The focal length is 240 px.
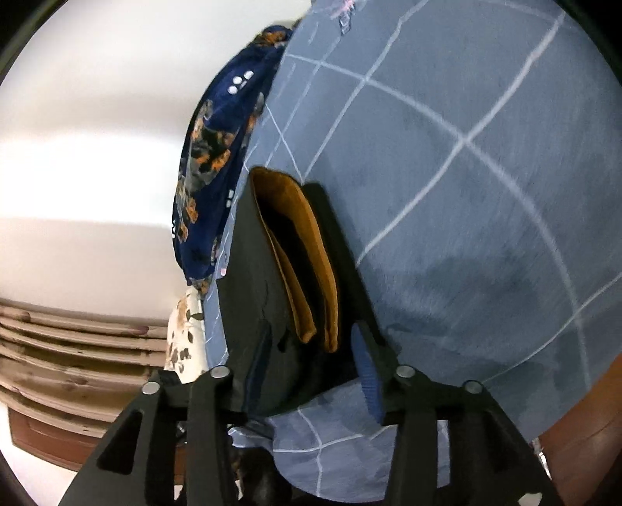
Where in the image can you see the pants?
(248,272)

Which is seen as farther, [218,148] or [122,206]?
[122,206]

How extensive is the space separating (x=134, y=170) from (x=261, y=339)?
79.3cm

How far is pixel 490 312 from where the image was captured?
8.4cm

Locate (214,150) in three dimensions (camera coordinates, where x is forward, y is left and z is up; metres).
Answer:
(0.477, 0.221, 0.263)

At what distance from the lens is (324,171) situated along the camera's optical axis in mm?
211

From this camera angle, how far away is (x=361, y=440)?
141 millimetres

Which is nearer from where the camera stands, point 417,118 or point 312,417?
point 417,118

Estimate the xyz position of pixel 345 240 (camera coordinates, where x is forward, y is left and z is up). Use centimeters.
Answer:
(18.0, -2.7, 1.8)

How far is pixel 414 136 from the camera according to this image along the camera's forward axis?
12.5 centimetres

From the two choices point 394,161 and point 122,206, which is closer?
point 394,161

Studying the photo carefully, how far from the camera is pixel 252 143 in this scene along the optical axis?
44.5 cm

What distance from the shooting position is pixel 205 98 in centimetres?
46.1

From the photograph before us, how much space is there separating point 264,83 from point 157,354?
4.423ft

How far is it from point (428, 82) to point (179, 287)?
47.93 inches

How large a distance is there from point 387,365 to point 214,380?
0.210ft

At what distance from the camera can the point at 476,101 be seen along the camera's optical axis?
0.273 ft

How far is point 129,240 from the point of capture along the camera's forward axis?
0.755 metres
